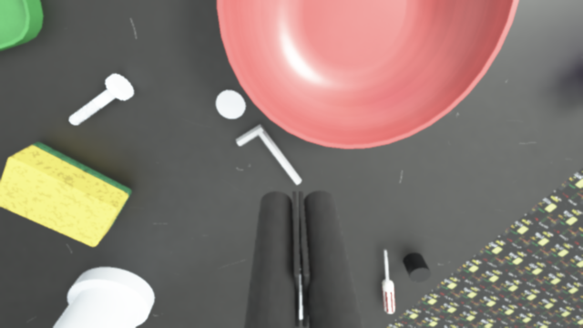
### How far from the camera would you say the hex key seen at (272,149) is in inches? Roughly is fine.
10 inches

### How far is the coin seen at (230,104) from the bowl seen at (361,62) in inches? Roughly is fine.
4 inches

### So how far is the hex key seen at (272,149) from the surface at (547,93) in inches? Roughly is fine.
9 inches

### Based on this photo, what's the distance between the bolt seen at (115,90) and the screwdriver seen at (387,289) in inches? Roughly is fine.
13 inches

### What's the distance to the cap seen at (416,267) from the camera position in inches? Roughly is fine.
12 inches

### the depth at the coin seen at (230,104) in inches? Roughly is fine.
9 inches

